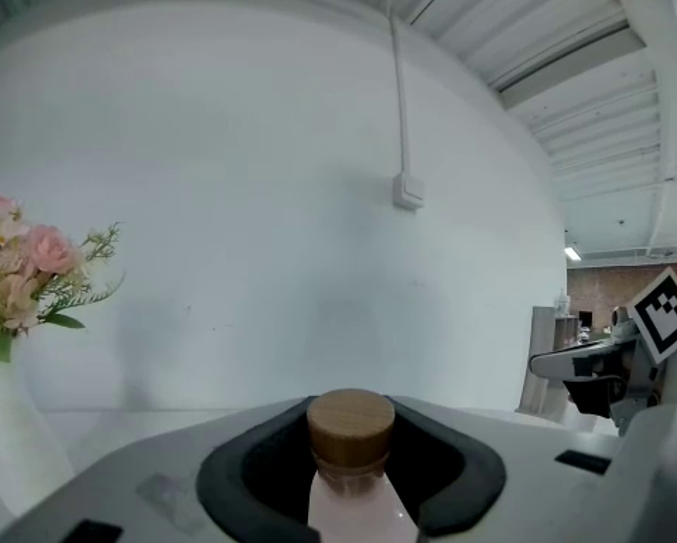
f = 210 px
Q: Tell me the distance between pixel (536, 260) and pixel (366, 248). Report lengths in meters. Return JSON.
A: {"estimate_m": 1.179}
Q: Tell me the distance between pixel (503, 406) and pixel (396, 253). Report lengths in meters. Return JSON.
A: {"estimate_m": 1.002}
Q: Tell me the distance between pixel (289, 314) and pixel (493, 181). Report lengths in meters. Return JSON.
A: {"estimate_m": 1.060}
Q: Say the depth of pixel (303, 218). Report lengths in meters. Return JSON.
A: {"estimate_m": 0.481}
